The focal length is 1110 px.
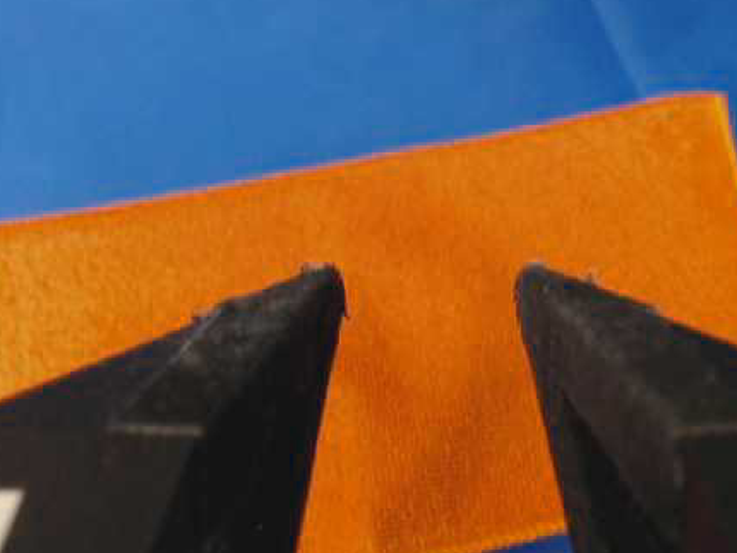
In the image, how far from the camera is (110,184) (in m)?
0.368

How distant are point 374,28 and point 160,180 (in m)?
0.093

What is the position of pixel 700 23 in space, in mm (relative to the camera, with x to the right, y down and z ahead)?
(118, -91, 391)

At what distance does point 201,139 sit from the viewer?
1.229 ft

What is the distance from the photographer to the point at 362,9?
1.295 ft

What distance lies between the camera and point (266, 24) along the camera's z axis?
394 millimetres

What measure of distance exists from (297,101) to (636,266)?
0.127m

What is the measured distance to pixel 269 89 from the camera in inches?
15.04

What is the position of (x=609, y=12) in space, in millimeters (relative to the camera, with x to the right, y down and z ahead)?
(86, -95, 393)

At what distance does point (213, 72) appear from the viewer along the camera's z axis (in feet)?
1.266

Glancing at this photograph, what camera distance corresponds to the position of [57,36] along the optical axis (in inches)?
15.58

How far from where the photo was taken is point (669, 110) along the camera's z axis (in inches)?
14.56

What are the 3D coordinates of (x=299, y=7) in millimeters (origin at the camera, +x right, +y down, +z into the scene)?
(-25, -96, 396)

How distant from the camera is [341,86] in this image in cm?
38.1

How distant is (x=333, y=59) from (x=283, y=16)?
2.6 cm

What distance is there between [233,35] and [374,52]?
50 millimetres

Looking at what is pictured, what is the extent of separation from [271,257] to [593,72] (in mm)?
131

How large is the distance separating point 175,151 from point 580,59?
14.2 centimetres
